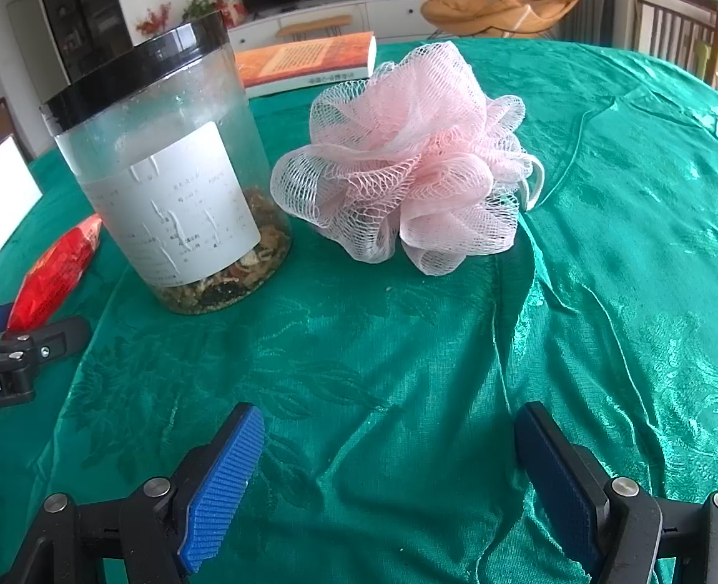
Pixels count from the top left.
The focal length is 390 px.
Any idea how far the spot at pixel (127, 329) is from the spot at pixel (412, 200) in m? About 0.155 m apart.
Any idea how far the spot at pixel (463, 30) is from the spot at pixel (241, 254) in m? About 1.854 m apart.
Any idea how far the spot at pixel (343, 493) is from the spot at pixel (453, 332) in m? About 0.071 m apart.
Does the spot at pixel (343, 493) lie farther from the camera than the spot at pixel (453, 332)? No
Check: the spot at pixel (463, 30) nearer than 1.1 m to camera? No
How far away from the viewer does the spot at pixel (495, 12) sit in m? The spot at pixel (495, 12) sits about 1.318 m away.
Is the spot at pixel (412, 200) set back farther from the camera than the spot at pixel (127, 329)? No
